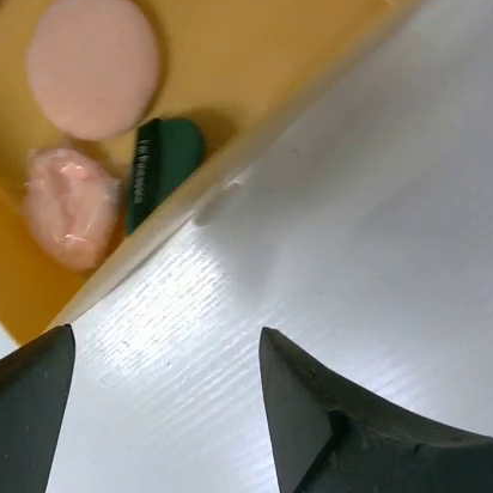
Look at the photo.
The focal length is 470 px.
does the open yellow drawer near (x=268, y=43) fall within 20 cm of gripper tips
Yes
